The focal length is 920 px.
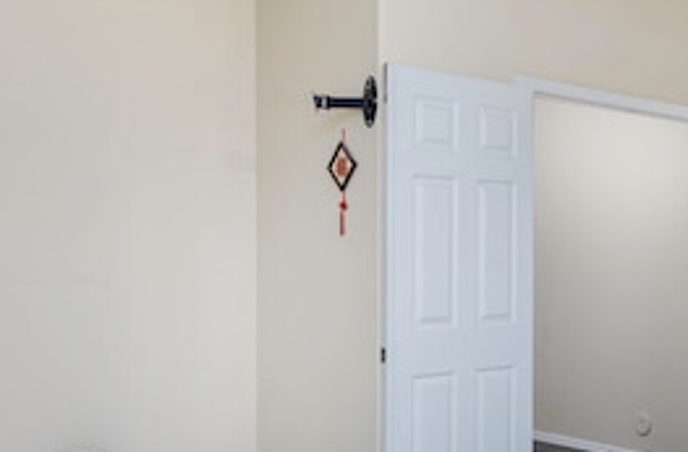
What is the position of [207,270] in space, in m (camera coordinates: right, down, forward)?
(-0.60, 0.21, 4.48)

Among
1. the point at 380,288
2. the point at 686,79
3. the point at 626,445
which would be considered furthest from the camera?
the point at 626,445

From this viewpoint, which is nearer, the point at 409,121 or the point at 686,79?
the point at 409,121

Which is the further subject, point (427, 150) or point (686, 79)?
point (686, 79)

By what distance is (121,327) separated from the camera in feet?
13.9

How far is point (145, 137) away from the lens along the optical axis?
432 centimetres

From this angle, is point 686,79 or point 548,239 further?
point 548,239

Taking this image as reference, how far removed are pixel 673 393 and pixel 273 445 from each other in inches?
102

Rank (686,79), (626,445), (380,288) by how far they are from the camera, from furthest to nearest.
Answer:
(626,445) → (686,79) → (380,288)

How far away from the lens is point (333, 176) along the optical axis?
4.04 m

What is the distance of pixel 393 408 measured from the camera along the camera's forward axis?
147 inches

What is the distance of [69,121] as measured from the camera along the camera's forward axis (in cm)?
414

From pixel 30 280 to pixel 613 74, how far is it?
2.84m

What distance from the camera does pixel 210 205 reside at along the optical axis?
14.8 ft

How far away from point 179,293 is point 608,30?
2457 mm

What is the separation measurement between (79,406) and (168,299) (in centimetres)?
58

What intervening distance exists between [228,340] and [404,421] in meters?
1.12

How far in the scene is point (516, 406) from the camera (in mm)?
4090

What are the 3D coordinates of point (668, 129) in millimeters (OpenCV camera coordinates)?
(2071, -626, 5632)

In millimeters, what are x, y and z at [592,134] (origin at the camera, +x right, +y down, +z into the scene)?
(1708, -635, 6149)

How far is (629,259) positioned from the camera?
19.3 feet

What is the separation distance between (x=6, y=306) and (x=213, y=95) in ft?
4.25

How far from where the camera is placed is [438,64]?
3956 mm
